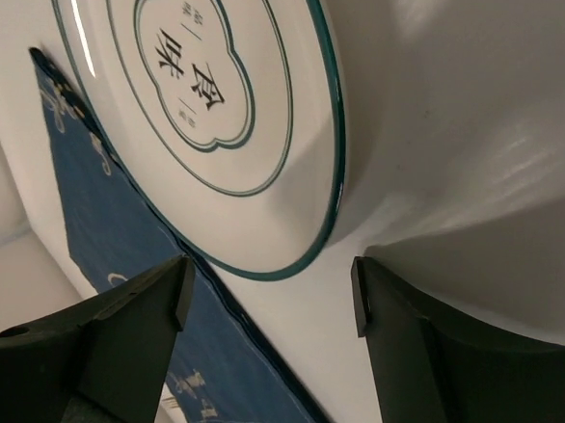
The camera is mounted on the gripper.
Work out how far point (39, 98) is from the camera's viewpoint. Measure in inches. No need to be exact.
Roughly 14 in.

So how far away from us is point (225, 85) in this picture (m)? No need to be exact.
Point (225, 85) sits about 0.15 m away.

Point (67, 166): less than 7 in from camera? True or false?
False.

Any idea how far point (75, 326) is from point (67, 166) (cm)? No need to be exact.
roughly 36 cm

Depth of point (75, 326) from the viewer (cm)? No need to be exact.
Estimated at 8 cm.

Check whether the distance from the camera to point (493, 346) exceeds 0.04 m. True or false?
True.

